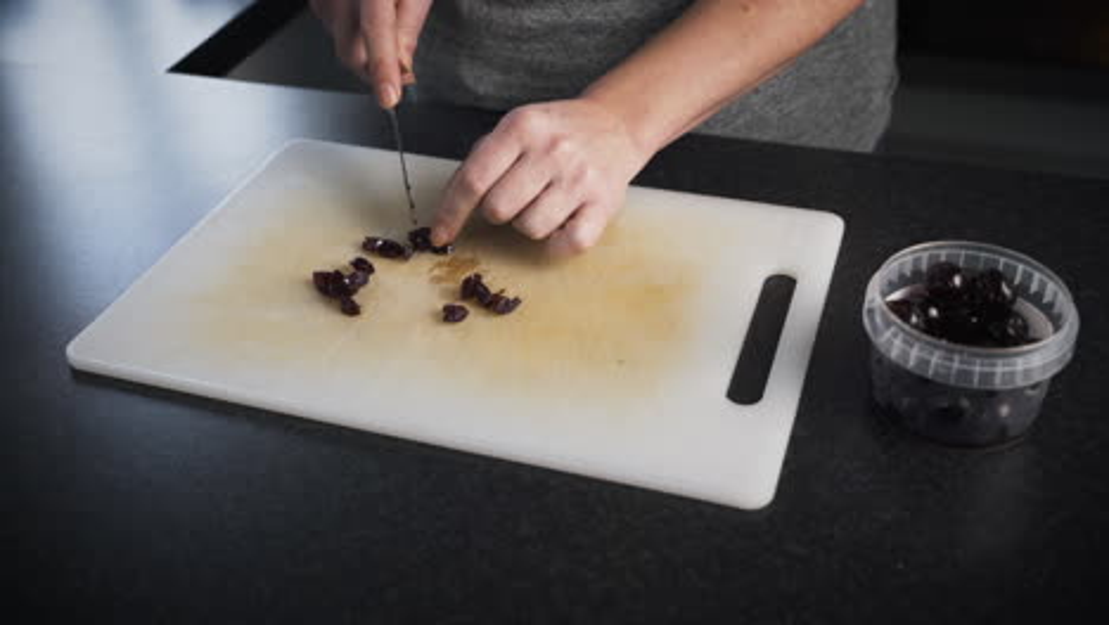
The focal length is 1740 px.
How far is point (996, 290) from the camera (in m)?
0.851
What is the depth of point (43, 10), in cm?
139.4
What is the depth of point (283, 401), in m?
0.896
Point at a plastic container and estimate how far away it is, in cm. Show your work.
Position in the image: (968, 370)
Endpoints: (870, 370), (1077, 327)
Size in the image = sqrt((1077 - 870)^2 + (370 - 327)^2) = 211 px
Real size ≈ 10.2 cm
Distance = focal length * real size / size in the image = 1740 * 10.2 / 211 = 84.1 cm
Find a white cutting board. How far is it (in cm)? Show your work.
Position in the image: (486, 377)
Endpoints: (117, 299), (806, 356)
Size in the image = sqrt((806 - 117)^2 + (356 - 299)^2) = 691 px
Real size ≈ 37.4 cm
Distance = focal length * real size / size in the image = 1740 * 37.4 / 691 = 94.2 cm
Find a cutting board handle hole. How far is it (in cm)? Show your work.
Position in the image: (761, 339)
Endpoints: (740, 403), (783, 275)
Size in the image = sqrt((783 - 740)^2 + (403 - 275)^2) = 135 px
Real size ≈ 7.3 cm
Distance = focal length * real size / size in the image = 1740 * 7.3 / 135 = 94.1 cm
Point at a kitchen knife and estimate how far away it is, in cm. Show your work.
Position in the image: (401, 162)
Endpoints: (396, 102), (415, 223)
Size in the image = sqrt((415 - 396)^2 + (223 - 102)^2) = 122 px
Real size ≈ 7.4 cm
Distance = focal length * real size / size in the image = 1740 * 7.4 / 122 = 105.5 cm
